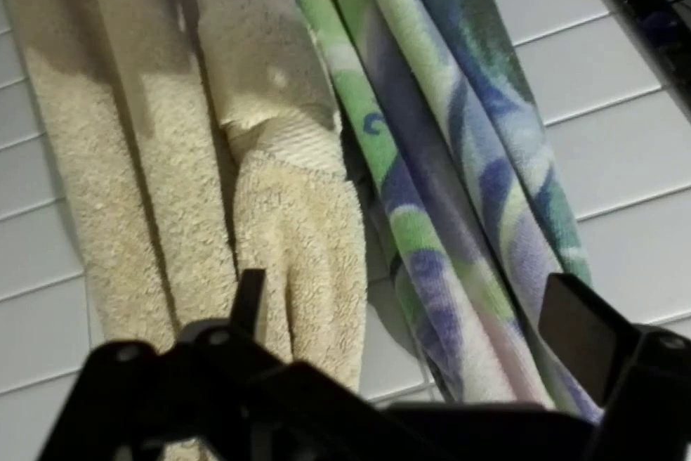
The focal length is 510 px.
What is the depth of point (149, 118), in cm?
26.1
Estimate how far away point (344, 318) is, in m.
0.267
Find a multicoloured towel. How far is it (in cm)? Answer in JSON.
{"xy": [516, 237], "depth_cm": 22.0}
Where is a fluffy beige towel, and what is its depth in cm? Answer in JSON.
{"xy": [298, 214], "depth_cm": 26.0}
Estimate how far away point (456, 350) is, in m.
0.234
